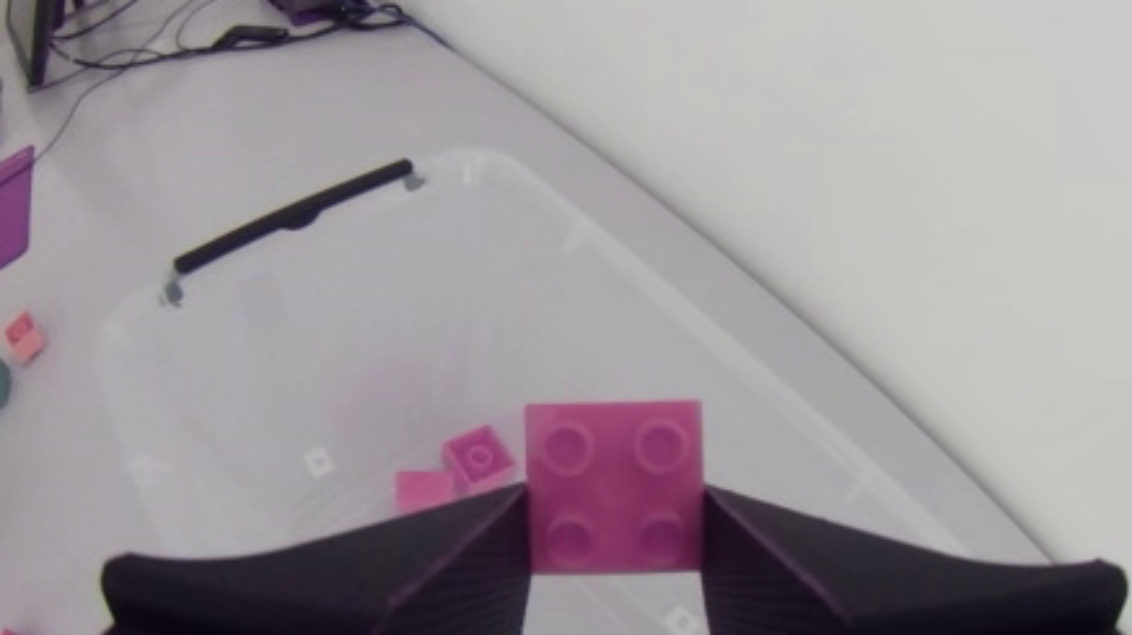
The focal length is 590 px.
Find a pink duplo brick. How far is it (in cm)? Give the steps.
Pixel: (615, 454)
Endpoints: (529, 487), (703, 487)
Apparent size = 703 - 529 = 174 px
Real size: about 2.9 cm
Distance from the camera = focal length * real size / apparent size = 590 * 2.9 / 174 = 9.8 cm
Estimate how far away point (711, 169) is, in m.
0.502
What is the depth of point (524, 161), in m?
0.543
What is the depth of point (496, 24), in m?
0.606
